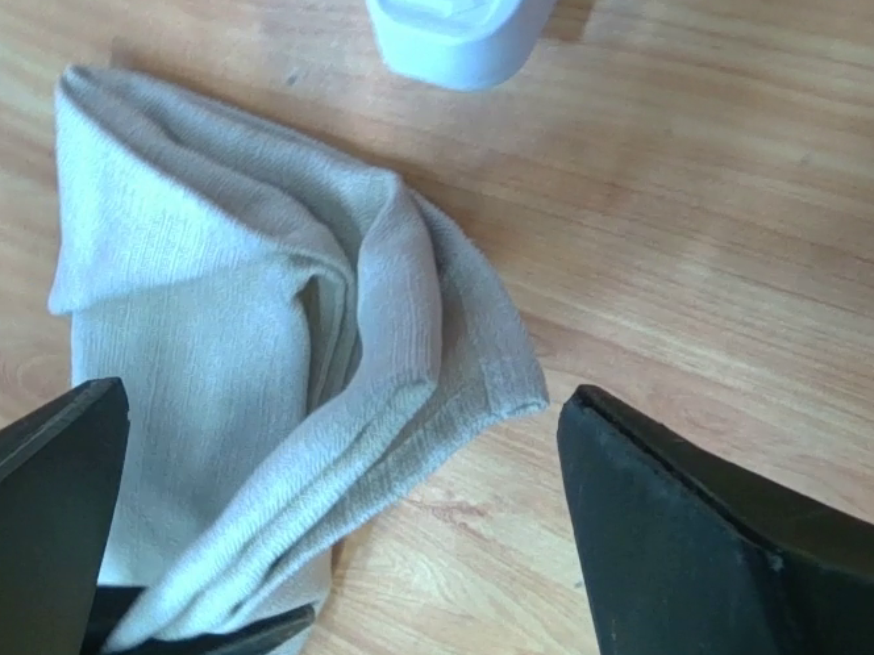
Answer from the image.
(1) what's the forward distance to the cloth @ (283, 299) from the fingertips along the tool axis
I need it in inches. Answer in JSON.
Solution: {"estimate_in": 2.2}
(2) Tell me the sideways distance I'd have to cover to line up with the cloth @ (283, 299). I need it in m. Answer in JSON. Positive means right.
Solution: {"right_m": -0.014}
